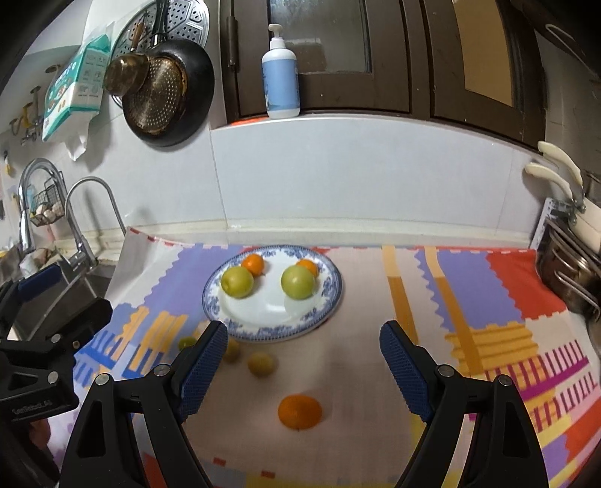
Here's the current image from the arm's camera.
What's the camera's distance to the spot at pixel [465, 204]? In cm, please. Leave out the unit.
Answer: 36.2
What's the camera's distance to the spot at pixel [432, 346]? In cm, please. Leave out the unit.
Answer: 24.9
What's the camera's distance to the spot at pixel [380, 200]? In cm, please. Leave out the unit.
Answer: 39.1
What's the camera's distance to the spot at pixel [434, 212]? In cm, please. Leave out the unit.
Answer: 38.5
What's the camera's distance to the spot at pixel [302, 350]? In cm, please. Leave out the unit.
Answer: 26.6
What's the camera's distance to the spot at pixel [328, 137]? In cm, please. Leave out the unit.
Answer: 33.9
